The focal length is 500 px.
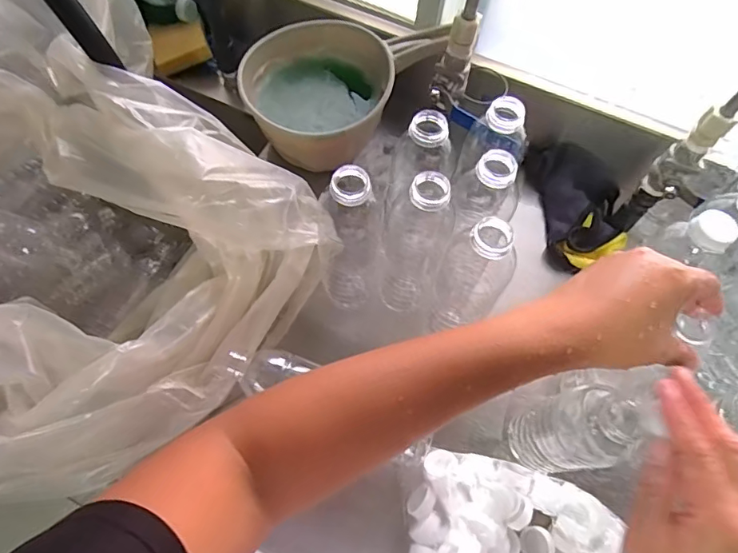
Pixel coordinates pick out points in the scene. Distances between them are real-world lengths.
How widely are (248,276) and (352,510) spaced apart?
0.833 ft

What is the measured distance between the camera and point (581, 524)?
1.484 ft

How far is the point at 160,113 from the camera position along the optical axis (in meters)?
0.476

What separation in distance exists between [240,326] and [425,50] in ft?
1.261

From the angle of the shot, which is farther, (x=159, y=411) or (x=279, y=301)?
(x=279, y=301)

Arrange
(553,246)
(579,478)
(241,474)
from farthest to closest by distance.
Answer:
(553,246)
(579,478)
(241,474)

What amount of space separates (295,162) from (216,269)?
0.179m

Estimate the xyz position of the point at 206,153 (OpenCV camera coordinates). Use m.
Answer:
(-0.153, -0.116, 0.470)

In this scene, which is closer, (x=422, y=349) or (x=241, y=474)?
(x=241, y=474)

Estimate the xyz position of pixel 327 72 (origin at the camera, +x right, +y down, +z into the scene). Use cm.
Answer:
(-5.3, -26.3, 64.2)

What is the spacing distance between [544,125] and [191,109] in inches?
17.61

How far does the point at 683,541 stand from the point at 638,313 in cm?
12.7

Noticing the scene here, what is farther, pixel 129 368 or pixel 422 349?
pixel 129 368

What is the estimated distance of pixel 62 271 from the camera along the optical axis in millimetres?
603

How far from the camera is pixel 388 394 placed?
0.296m

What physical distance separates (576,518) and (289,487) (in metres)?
0.309

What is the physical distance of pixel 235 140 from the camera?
518 millimetres

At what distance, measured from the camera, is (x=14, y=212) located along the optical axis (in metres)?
0.637

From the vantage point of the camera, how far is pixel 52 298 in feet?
1.987

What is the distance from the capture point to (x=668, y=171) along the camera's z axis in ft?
1.646

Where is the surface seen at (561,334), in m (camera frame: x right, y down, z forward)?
(0.117, 0.035, 0.303)

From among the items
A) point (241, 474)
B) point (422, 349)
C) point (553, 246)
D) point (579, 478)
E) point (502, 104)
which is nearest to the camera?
point (241, 474)

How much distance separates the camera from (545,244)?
24.35 inches
